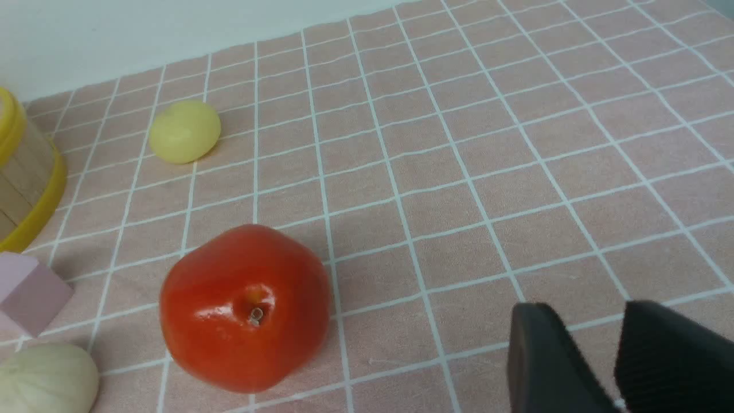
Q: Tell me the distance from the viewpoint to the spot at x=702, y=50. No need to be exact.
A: 39 centimetres
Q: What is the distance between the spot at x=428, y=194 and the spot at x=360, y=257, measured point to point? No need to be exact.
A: 6 centimetres
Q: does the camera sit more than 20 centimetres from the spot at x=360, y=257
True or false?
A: true
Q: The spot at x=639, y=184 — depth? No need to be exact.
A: 31 centimetres
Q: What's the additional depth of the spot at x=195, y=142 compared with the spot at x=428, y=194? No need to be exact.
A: 6 centimetres
